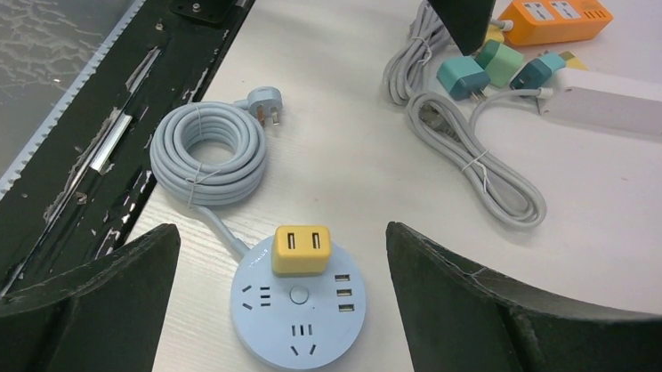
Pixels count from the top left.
The width across the yellow plug works out to 4.2 centimeters.
The Euclidean distance from the yellow plug at x=302, y=249 to the round pale-blue socket at x=300, y=332 measures 6.8 centimeters.
